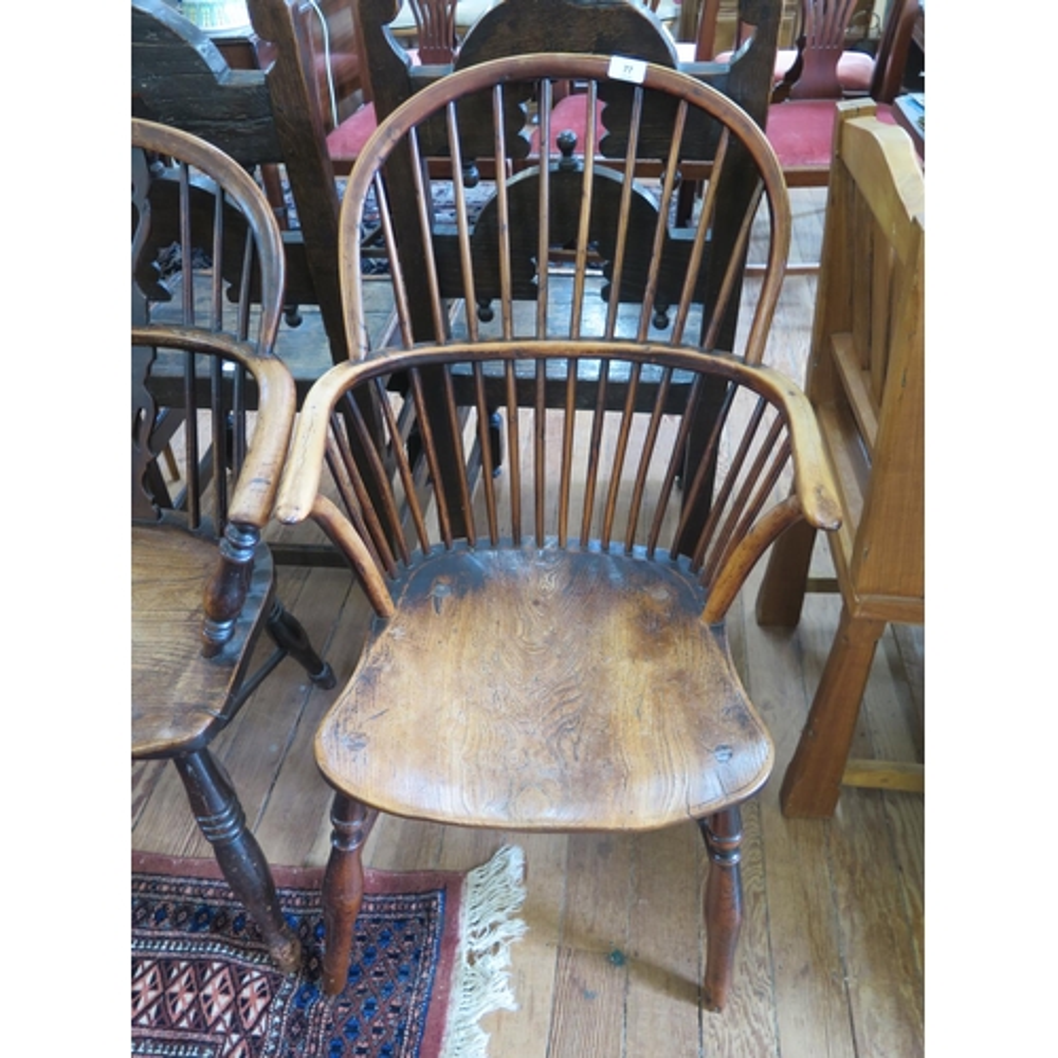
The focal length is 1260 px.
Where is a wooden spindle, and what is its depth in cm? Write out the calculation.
Pixel: (623, 216)
Endpoints: (608, 339), (640, 87)
Size in the image = √((640 − 608)² + (339 − 87)²) = 254 px
Real size ≈ 31.6 cm
Distance from the camera = focal length × real size ÷ size in the image = 1260 × 31.6 ÷ 254 = 156.8 cm
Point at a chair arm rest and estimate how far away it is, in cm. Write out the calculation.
Pixel: (267, 413)
Endpoints: (204, 331), (267, 521)
Size in the image = √((267 − 204)² + (521 − 331)²) = 200 px
Real size ≈ 22.6 cm
Distance from the camera = focal length × real size ÷ size in the image = 1260 × 22.6 ÷ 200 = 142.4 cm
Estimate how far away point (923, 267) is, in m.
1.320
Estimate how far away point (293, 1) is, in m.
1.500
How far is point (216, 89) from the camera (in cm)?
159.7
